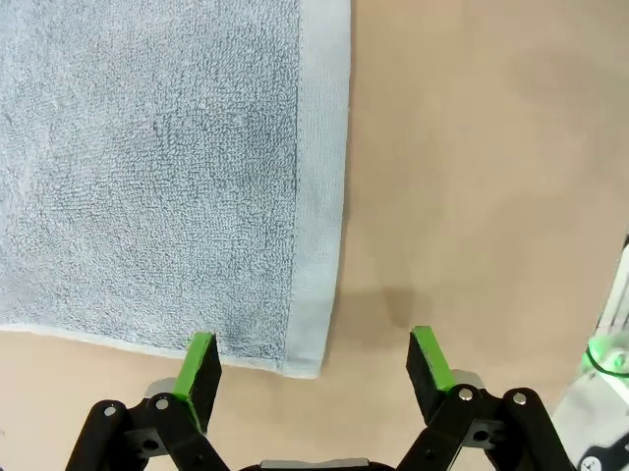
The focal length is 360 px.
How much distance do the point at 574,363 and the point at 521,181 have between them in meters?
0.128

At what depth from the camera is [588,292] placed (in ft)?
0.485

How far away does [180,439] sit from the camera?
0.079m

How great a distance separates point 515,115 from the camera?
0.392ft

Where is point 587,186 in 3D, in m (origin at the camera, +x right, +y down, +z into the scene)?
(0.126, -0.026, 0.128)

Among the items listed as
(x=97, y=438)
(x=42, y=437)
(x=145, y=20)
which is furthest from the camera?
(x=42, y=437)

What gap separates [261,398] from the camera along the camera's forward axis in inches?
6.79

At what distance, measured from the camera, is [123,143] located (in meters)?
0.126

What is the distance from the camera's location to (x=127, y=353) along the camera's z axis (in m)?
0.165

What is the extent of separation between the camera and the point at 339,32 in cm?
11.1

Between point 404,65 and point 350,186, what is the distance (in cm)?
5.0

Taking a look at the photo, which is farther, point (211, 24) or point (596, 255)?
point (596, 255)

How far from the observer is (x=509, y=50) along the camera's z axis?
0.361 ft

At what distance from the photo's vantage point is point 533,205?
13.2 cm

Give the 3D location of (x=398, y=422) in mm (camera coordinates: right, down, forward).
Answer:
(48, 101, 179)

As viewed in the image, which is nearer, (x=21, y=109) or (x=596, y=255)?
(x=21, y=109)

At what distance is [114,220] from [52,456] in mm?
279

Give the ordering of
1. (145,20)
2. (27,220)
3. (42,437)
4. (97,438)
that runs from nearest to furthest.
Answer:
(97,438) → (145,20) → (27,220) → (42,437)

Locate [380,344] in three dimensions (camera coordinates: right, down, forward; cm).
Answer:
(3.1, 4.7, 15.8)

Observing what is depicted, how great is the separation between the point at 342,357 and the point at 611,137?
0.552 feet

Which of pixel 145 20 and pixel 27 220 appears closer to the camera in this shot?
pixel 145 20

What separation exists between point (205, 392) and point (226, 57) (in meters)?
0.120
